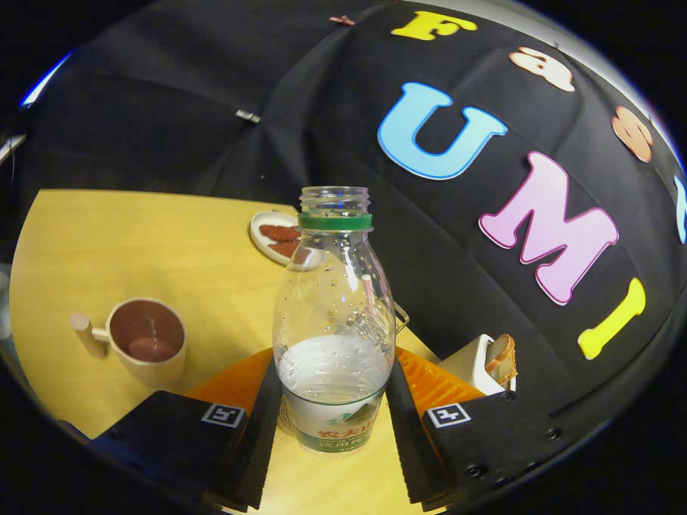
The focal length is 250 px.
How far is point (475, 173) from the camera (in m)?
0.497
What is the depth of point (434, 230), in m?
0.564
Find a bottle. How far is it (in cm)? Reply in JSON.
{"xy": [334, 323], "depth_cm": 9.4}
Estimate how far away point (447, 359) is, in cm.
43.2
